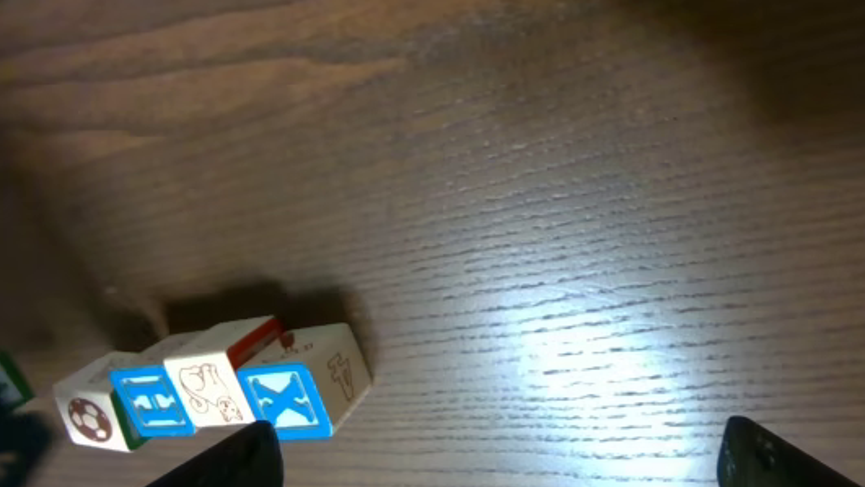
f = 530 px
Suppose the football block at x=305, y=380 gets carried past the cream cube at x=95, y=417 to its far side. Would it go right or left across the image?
left
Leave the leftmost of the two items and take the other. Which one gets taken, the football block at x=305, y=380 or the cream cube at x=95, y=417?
the football block
